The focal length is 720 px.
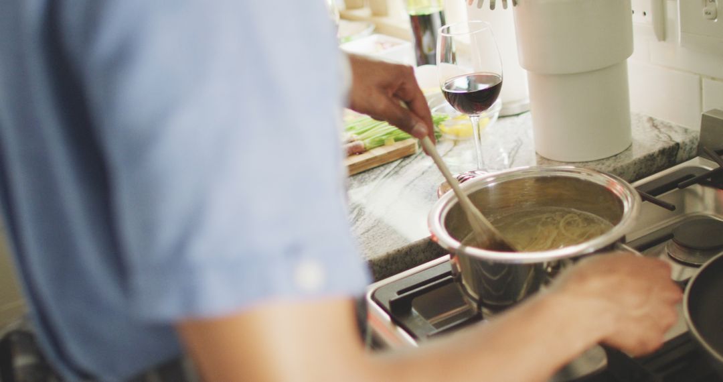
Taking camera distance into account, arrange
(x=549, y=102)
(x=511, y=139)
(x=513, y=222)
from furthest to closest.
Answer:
(x=511, y=139), (x=549, y=102), (x=513, y=222)

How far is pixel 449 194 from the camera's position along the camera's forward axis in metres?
0.87

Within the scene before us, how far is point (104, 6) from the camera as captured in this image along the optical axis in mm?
367

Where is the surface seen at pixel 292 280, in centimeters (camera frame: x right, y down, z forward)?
(-4, 5, 38)

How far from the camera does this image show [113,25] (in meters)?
0.36

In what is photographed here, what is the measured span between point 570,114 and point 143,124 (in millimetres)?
904

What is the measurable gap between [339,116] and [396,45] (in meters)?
1.64

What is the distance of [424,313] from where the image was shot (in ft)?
3.07

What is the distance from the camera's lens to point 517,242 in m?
0.89

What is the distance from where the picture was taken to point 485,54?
1144 mm

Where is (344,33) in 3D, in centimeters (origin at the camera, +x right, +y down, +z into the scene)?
(-5, -50, 229)

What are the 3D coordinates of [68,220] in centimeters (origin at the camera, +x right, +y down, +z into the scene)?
(-19, 2, 47)

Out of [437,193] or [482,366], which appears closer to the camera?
[482,366]

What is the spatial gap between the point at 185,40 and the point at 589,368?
568 mm

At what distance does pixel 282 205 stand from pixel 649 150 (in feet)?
3.18

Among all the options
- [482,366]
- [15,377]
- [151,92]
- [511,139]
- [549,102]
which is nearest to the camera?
[151,92]

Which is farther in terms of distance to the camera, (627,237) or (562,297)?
(627,237)

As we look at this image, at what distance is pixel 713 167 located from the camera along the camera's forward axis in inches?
43.6

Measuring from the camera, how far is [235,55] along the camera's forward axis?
0.36 meters

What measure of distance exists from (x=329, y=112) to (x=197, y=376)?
26cm

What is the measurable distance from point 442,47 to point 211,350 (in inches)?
33.8

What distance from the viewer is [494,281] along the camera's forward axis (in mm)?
756
